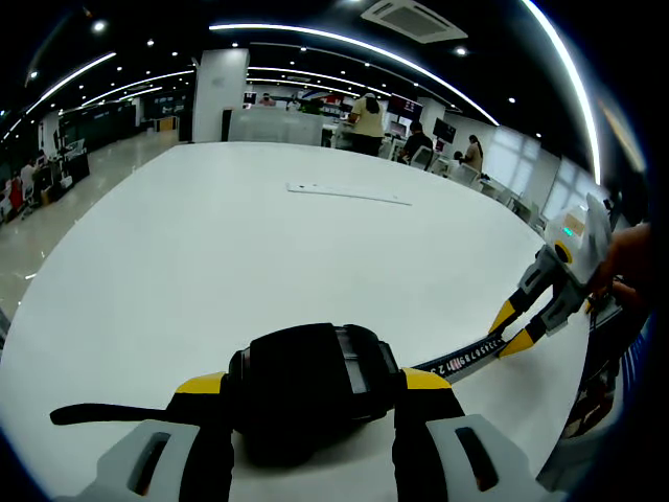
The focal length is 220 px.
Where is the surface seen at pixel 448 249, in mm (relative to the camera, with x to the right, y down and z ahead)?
(231, -28, 364)

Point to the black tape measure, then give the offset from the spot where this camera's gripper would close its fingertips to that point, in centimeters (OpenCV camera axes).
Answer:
(315, 392), offset (-0.7, -1.3, -4.6)

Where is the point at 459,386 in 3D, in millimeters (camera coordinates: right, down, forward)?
(126, 113, 155)

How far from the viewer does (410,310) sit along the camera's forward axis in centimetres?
22.4

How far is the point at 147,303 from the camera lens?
16.0cm

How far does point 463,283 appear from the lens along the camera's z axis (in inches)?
11.26

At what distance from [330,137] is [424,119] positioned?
399.7 centimetres

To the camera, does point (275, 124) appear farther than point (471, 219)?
Yes

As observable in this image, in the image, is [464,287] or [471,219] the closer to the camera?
[464,287]

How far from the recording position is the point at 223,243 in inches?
9.90

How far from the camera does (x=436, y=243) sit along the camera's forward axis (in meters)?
0.371

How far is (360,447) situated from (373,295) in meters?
0.153

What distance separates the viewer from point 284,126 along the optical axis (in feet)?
3.100

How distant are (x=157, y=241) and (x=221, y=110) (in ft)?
18.231

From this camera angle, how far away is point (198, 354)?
142 millimetres

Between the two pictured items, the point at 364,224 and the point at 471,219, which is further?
the point at 471,219

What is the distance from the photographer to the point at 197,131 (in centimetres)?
386.7

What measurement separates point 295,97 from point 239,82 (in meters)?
1.904
